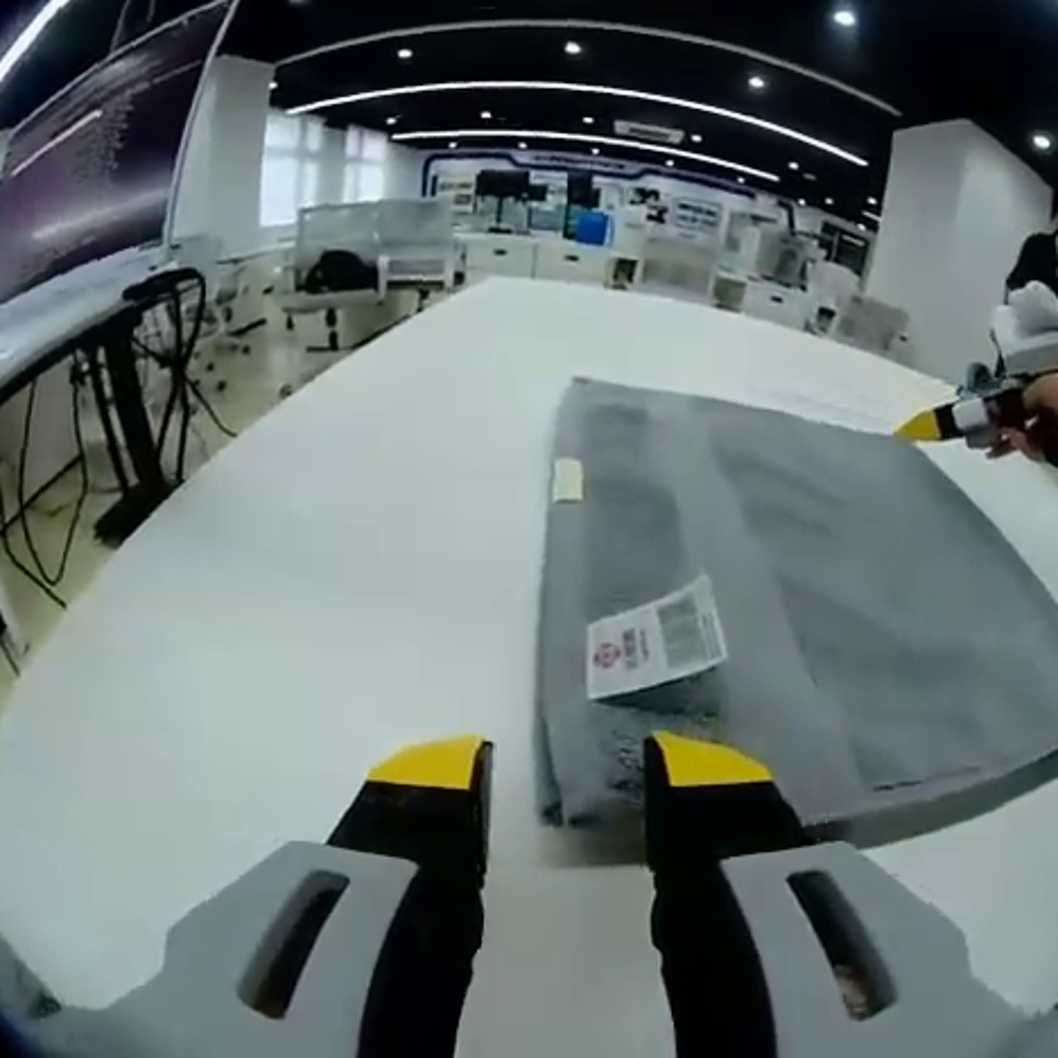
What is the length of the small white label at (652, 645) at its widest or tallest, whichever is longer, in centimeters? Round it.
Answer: It's about 5 centimeters long.
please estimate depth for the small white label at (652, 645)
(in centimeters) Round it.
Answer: Close to 16 centimeters.
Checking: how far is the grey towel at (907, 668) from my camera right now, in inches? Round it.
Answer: I'd say 7 inches.
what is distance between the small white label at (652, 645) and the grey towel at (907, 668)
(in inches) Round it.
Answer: Looks like 5 inches.
